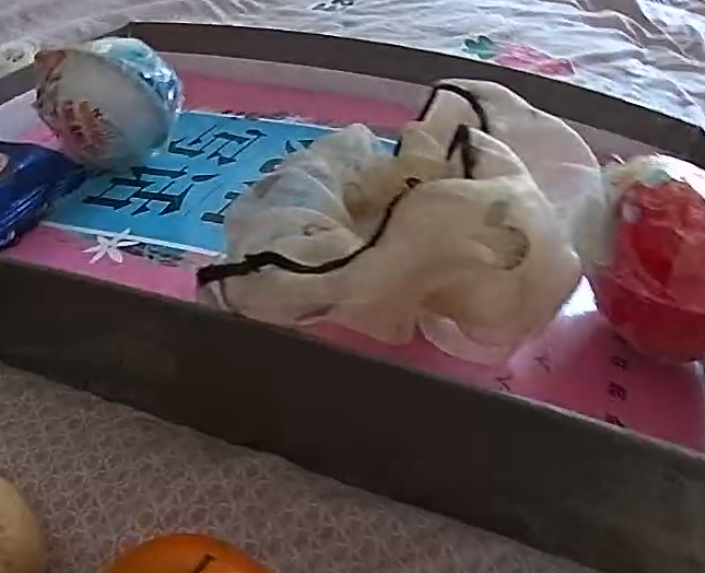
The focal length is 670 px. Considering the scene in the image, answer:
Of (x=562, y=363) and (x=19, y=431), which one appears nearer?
(x=19, y=431)

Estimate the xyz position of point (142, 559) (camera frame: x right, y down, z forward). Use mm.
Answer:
(-34, 45, 100)

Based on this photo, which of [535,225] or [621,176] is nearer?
[535,225]

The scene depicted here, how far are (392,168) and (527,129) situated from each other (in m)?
0.037

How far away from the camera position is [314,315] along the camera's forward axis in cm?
12.6

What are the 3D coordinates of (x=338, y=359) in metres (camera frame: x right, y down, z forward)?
(-0.003, 0.013, 0.124)

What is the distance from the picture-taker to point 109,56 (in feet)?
0.720

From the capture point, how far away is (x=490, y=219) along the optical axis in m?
0.125

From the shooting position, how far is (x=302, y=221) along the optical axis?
0.484 feet

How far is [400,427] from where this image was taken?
128 millimetres

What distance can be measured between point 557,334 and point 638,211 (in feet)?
0.144

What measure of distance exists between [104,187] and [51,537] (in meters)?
0.150

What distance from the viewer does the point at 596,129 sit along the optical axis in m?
0.300

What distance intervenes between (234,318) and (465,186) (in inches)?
2.01

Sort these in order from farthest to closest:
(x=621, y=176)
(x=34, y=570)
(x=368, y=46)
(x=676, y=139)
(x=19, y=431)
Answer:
(x=368, y=46) > (x=676, y=139) > (x=621, y=176) > (x=19, y=431) > (x=34, y=570)

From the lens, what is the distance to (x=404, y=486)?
136 mm

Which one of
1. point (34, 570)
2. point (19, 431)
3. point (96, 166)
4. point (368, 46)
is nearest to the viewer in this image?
point (34, 570)

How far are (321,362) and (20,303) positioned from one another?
0.253 ft

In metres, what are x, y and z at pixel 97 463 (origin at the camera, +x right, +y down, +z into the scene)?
(-0.057, 0.039, 0.140)

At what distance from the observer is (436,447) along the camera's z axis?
12.8cm

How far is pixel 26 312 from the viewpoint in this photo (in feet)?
0.487

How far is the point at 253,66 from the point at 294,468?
254 millimetres

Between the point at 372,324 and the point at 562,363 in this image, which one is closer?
the point at 372,324
